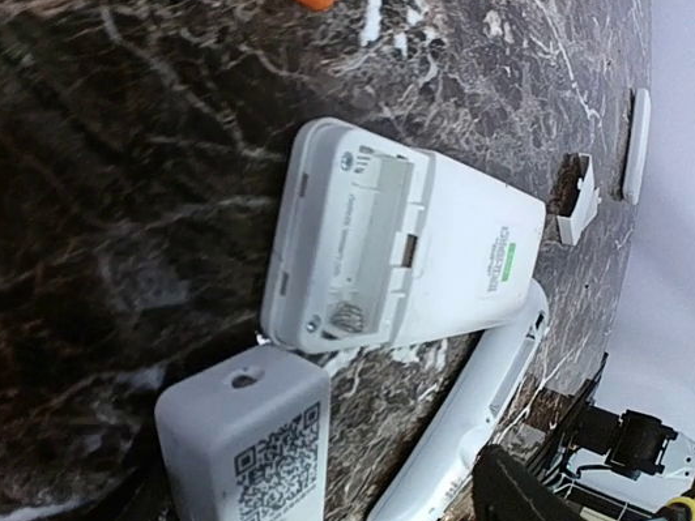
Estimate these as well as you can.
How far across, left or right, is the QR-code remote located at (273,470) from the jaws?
12 millimeters left
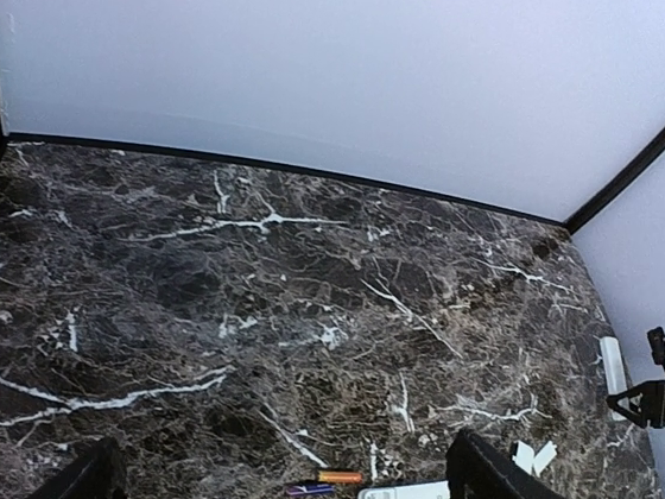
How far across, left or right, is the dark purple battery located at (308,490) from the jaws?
24 millimeters right
